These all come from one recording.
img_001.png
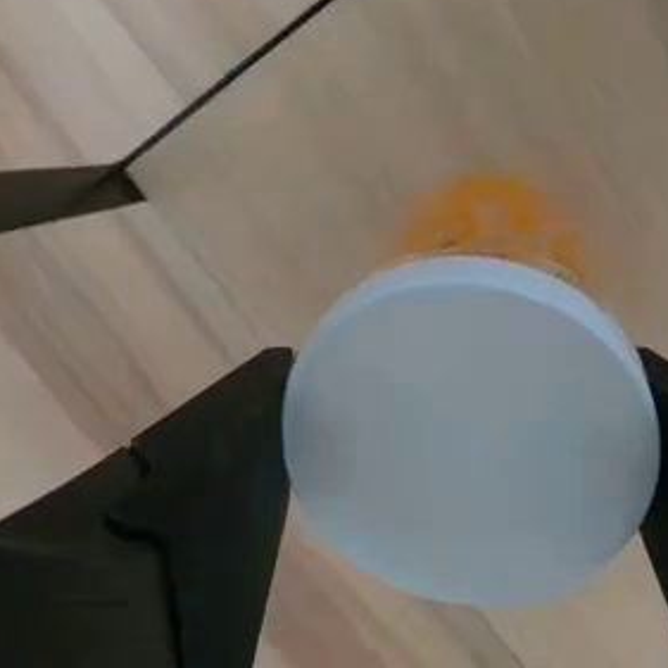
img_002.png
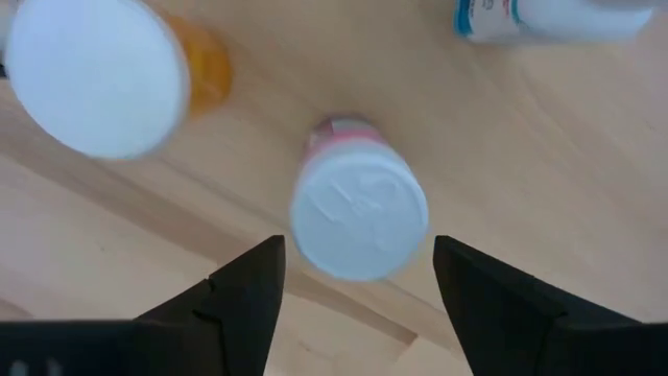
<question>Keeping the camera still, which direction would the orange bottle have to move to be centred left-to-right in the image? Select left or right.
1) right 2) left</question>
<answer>1)</answer>
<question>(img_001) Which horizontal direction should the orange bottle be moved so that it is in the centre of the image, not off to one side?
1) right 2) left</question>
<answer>2)</answer>
